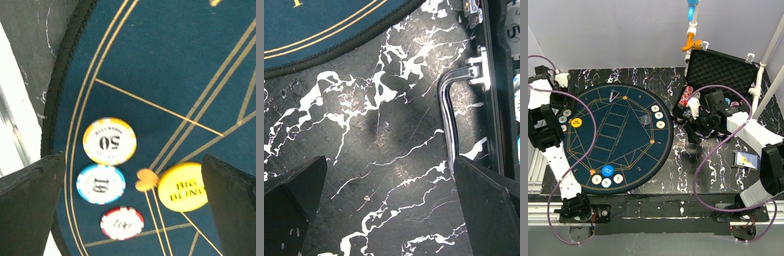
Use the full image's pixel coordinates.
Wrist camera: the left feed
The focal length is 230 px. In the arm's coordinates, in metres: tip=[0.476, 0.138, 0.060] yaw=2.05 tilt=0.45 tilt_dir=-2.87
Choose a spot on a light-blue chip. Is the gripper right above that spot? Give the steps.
Light-blue chip: pixel (101, 183)
Spot straight below the gripper: (129, 139)
Offset right in the image ≈ -0.023 m
Offset up in the image ≈ -0.040 m
Image right, in the arm's axes = (cos(yaw), sin(yaw)) = (cos(2.05), sin(2.05)) = (-0.461, 0.887)
Image up, in the arm's axes = (-sin(yaw), cos(yaw)) = (-0.887, -0.461)
Move = offset right · image right + offset up · image up = -0.023 · (-0.461, 0.887) + (-0.040) · (-0.887, -0.461) = (0.046, -0.002) m
New position = tip + move = (0.476, 0.138) + (0.046, -0.002) = (0.522, 0.136) m
Length of the move = √(0.046² + (-0.002)²) = 0.046 m
Lined up (within 0.02 m)? 0.046 ≥ 0.02, so no
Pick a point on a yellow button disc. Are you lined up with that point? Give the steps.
Yellow button disc: pixel (183, 186)
Spot straight below the gripper: (129, 139)
Offset right in the image ≈ 0.047 m
Offset up in the image ≈ -0.048 m
Image right, in the arm's axes = (cos(yaw), sin(yaw)) = (cos(2.05), sin(2.05)) = (-0.461, 0.887)
Image up, in the arm's axes = (-sin(yaw), cos(yaw)) = (-0.887, -0.461)
Move = offset right · image right + offset up · image up = 0.047 · (-0.461, 0.887) + (-0.048) · (-0.887, -0.461) = (0.021, 0.064) m
New position = tip + move = (0.476, 0.138) + (0.021, 0.064) = (0.497, 0.202) m
Length of the move = √(0.021² + 0.064²) = 0.067 m
Lined up (within 0.02 m)? 0.067 ≥ 0.02, so no
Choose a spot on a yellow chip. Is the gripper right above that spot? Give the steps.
Yellow chip: pixel (109, 141)
Spot straight below the gripper: (129, 139)
Offset right in the image ≈ -0.014 m
Offset up in the image ≈ -0.002 m
Image right, in the arm's axes = (cos(yaw), sin(yaw)) = (cos(2.05), sin(2.05)) = (-0.461, 0.887)
Image up, in the arm's axes = (-sin(yaw), cos(yaw)) = (-0.887, -0.461)
Move = offset right · image right + offset up · image up = -0.014 · (-0.461, 0.887) + (-0.002) · (-0.887, -0.461) = (0.008, -0.011) m
New position = tip + move = (0.476, 0.138) + (0.008, -0.011) = (0.484, 0.127) m
Length of the move = √(0.008² + (-0.011)²) = 0.014 m
Lined up (within 0.02 m)? 0.014 < 0.02, so yes
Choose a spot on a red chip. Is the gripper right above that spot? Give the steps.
Red chip: pixel (122, 222)
Spot straight below the gripper: (129, 139)
Offset right in the image ≈ -0.006 m
Offset up in the image ≈ -0.088 m
Image right, in the arm's axes = (cos(yaw), sin(yaw)) = (cos(2.05), sin(2.05)) = (-0.461, 0.887)
Image up, in the arm's axes = (-sin(yaw), cos(yaw)) = (-0.887, -0.461)
Move = offset right · image right + offset up · image up = -0.006 · (-0.461, 0.887) + (-0.088) · (-0.887, -0.461) = (0.081, 0.035) m
New position = tip + move = (0.476, 0.138) + (0.081, 0.035) = (0.557, 0.173) m
Length of the move = √(0.081² + 0.035²) = 0.088 m
Lined up (within 0.02 m)? 0.088 ≥ 0.02, so no
